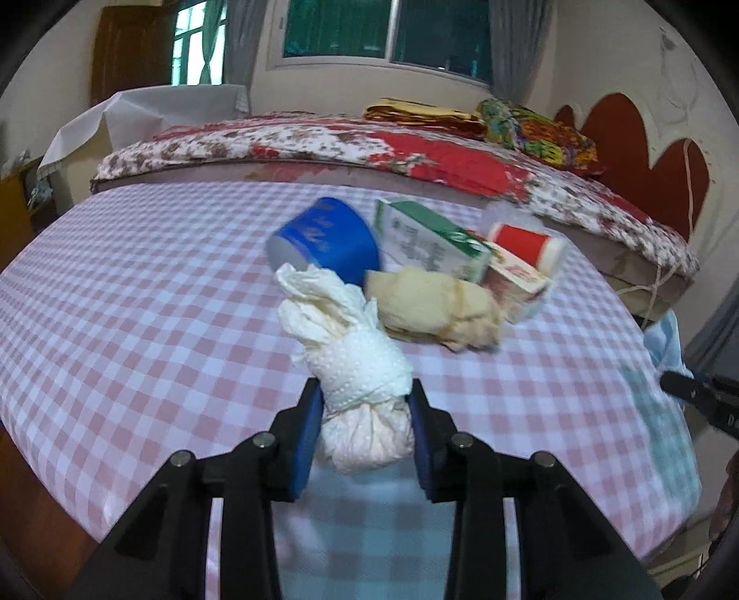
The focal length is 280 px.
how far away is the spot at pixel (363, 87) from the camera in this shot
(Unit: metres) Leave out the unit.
1.498
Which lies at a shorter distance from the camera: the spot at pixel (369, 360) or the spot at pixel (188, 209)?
spot at pixel (369, 360)
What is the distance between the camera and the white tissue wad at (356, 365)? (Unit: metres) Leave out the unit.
0.109
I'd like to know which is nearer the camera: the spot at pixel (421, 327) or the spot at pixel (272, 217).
spot at pixel (421, 327)
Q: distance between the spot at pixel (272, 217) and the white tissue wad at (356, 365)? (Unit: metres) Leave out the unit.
0.302
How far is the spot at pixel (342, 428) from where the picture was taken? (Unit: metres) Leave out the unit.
0.104
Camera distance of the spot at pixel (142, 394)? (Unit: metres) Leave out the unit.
0.140
